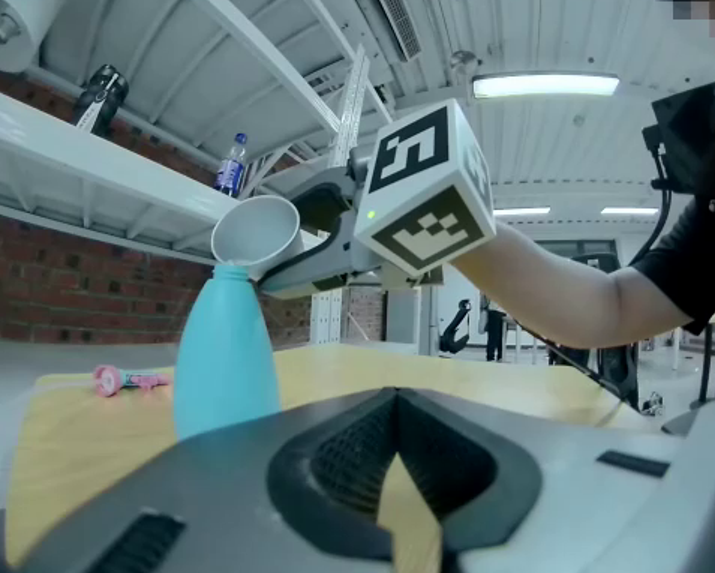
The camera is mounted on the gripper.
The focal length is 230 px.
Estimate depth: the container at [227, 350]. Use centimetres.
The container at [227, 350] sits about 14.2 centimetres away.
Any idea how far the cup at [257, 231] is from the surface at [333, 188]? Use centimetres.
Looks like 8.7 centimetres.
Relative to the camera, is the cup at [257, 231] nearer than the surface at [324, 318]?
Yes
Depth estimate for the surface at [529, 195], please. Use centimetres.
It's about 276.2 centimetres away.
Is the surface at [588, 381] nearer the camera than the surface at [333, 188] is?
No
